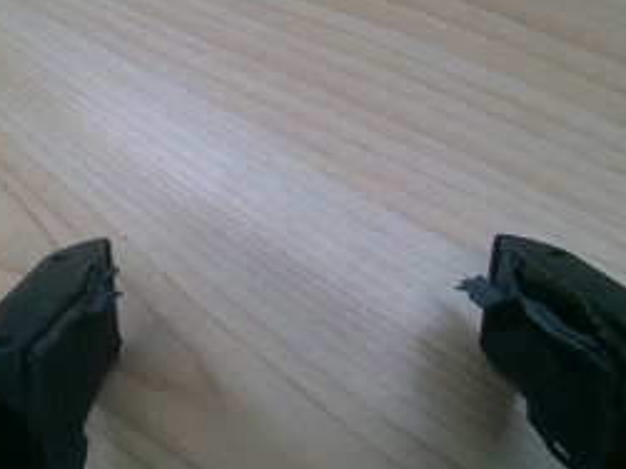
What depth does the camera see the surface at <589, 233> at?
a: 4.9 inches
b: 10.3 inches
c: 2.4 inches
a

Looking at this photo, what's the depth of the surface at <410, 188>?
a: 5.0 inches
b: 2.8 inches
a

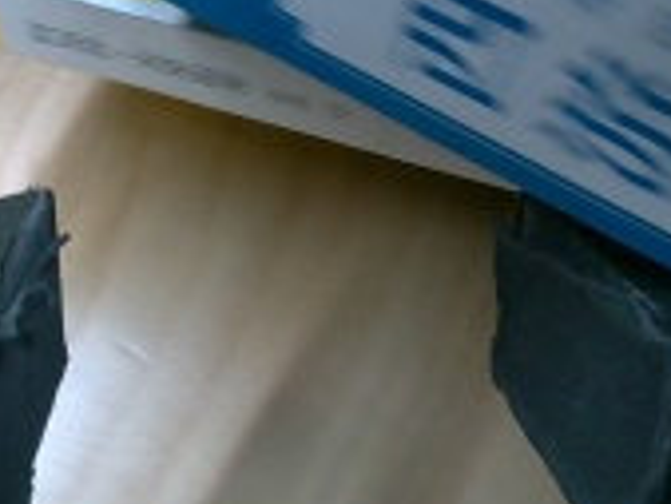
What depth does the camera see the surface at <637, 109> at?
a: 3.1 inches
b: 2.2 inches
a

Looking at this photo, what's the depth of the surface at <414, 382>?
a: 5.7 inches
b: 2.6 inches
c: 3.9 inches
a

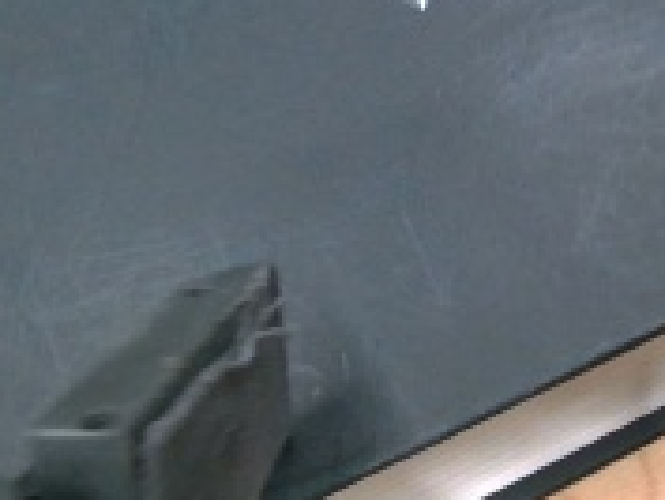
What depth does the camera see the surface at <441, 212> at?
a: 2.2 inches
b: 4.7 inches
b

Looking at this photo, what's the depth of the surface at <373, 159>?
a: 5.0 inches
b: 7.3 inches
a

